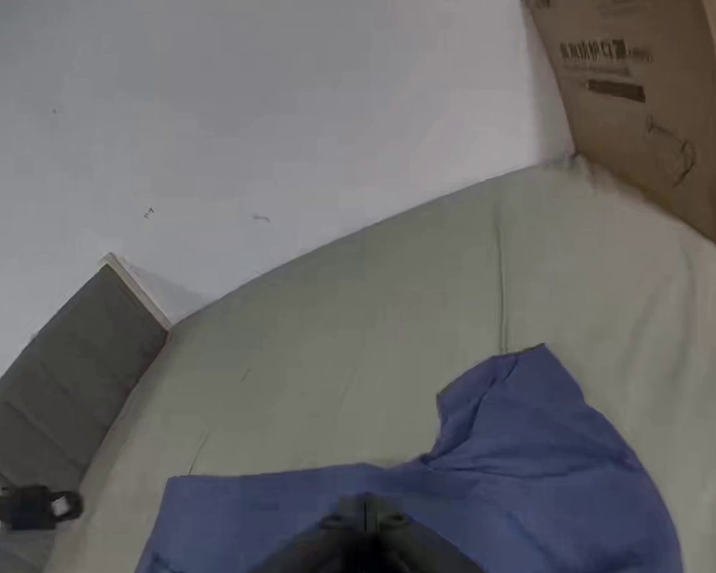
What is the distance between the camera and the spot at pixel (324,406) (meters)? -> 0.484 m.
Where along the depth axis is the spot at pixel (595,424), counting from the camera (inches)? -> 10.6 in.
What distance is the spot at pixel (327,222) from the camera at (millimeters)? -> 1055 mm.
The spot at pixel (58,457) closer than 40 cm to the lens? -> No.
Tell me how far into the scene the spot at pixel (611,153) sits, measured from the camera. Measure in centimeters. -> 65.6 cm.
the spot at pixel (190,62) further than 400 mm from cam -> Yes.
